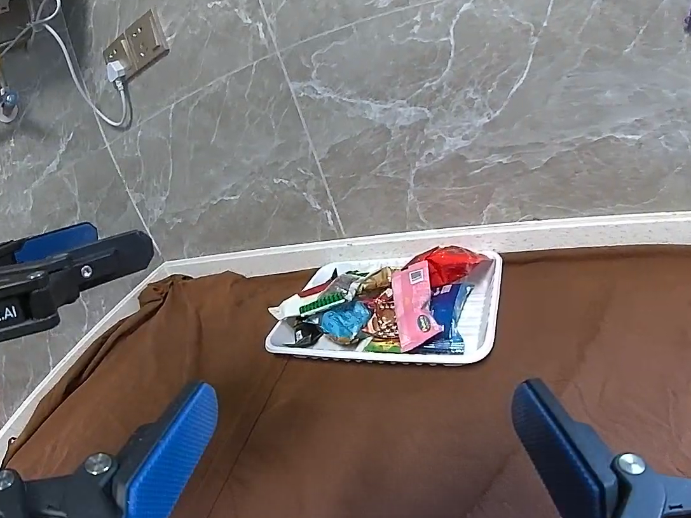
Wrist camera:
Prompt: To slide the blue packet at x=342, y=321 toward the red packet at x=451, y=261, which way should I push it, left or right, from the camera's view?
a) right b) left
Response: a

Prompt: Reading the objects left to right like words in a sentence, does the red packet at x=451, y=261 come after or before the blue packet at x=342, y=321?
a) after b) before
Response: a

